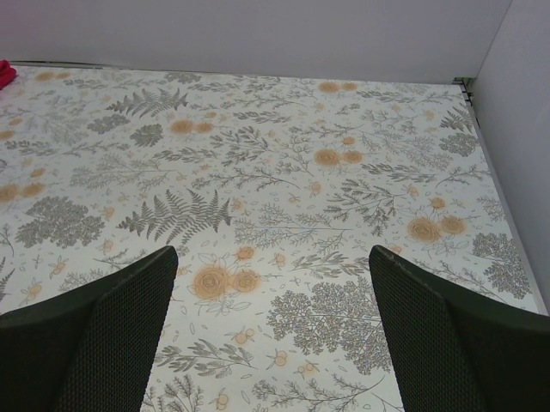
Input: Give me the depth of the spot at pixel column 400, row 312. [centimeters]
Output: Approximately 11.2 cm.
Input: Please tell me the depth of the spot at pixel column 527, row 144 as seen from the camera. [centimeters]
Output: Approximately 47.7 cm.
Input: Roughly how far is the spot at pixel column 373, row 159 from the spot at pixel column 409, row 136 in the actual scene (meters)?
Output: 0.087 m
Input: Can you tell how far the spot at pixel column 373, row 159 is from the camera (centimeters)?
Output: It's 52.6 cm away.
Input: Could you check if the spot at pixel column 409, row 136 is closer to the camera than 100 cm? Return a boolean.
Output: True
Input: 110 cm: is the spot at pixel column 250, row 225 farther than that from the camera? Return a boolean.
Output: False
